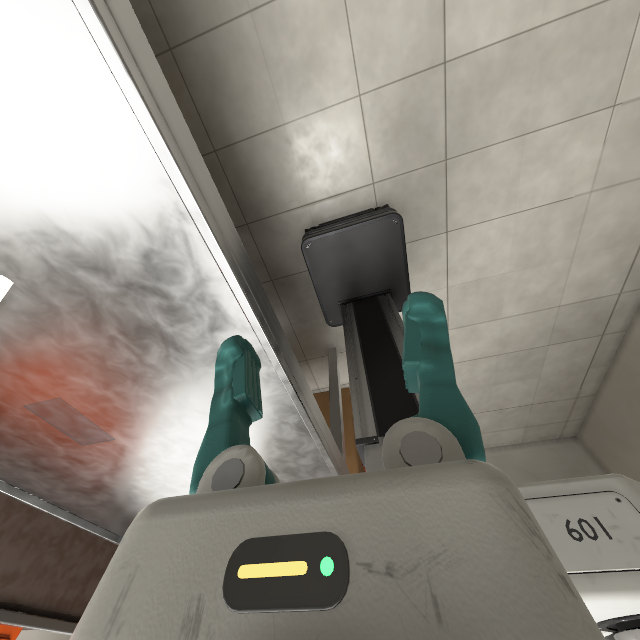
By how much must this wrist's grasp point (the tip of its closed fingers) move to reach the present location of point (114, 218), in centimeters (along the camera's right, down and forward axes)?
(-29.7, -15.1, 23.4)

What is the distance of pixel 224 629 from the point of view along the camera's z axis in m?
0.033

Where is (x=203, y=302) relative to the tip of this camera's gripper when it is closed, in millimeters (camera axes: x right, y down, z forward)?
(-205, -36, 310)

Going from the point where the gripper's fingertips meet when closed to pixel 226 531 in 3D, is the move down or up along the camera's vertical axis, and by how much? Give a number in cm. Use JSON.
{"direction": "down", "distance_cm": 3.0}

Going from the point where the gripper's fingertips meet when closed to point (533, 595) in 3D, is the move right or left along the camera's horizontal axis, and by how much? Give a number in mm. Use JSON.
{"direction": "right", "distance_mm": 21}

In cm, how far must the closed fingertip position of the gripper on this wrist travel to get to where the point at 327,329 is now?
139.3

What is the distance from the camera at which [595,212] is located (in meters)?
1.132

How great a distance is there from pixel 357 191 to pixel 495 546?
4.018 feet

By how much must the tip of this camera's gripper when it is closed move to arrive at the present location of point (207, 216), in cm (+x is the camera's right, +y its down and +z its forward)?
(-15.5, -14.6, 21.5)

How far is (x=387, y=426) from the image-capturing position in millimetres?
596

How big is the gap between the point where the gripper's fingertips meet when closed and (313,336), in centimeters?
142.7

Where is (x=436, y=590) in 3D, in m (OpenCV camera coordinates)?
(0.014, 0.033, 0.031)

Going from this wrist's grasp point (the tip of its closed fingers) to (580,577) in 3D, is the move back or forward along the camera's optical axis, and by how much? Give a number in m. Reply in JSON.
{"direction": "forward", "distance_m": 0.066}

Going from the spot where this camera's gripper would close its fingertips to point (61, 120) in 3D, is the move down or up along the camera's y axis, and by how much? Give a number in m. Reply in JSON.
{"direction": "up", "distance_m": 0.242}

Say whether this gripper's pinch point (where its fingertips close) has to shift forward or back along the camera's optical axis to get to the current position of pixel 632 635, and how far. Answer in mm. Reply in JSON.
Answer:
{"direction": "forward", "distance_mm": 83}

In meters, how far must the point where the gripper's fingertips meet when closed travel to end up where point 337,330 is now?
1.400

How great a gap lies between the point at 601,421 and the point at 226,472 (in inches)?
110.58

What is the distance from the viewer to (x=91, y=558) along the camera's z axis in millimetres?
1125

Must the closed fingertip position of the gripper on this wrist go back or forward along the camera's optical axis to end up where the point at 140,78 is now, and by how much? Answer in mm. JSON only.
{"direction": "forward", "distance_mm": 145}

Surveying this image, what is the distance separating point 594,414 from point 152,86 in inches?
114.80
